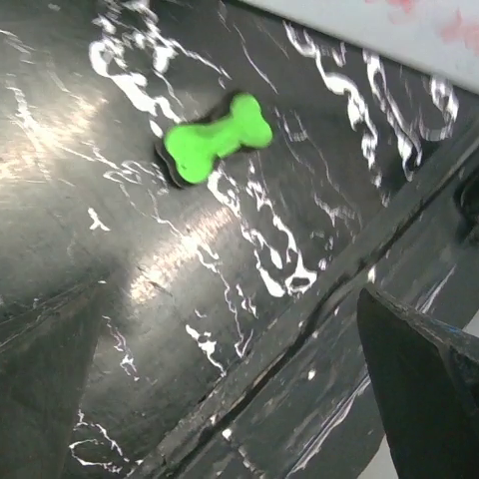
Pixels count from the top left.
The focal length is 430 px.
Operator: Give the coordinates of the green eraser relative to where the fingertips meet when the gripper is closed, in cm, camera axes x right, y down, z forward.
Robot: (-1.8, -7.9, 11.1)
